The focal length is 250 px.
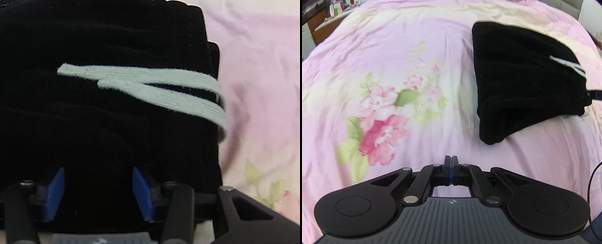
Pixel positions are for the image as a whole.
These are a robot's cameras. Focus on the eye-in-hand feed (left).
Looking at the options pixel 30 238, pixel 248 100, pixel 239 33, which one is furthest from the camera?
pixel 239 33

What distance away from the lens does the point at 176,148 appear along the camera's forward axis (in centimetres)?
16.3

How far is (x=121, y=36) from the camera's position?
0.19 meters

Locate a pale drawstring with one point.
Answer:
(158, 86)

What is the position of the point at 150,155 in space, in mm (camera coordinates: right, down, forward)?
(1, 21, 162)

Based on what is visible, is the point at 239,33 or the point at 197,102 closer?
the point at 197,102

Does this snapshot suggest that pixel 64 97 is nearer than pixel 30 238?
No

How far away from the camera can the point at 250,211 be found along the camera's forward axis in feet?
0.27

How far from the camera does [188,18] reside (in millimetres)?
204

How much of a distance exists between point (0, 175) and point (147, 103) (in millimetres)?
107

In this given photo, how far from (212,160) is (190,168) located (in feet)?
0.05

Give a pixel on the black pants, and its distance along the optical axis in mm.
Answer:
(49,100), 168 mm

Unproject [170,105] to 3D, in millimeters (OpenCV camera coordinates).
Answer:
(13, -10, 165)

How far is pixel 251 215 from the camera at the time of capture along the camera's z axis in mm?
81

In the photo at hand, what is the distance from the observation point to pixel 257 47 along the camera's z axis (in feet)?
1.07

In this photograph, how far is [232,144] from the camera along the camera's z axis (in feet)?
0.78

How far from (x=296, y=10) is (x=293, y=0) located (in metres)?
0.04

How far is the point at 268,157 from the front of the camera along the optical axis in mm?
227

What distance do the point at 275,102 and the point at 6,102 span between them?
0.870ft
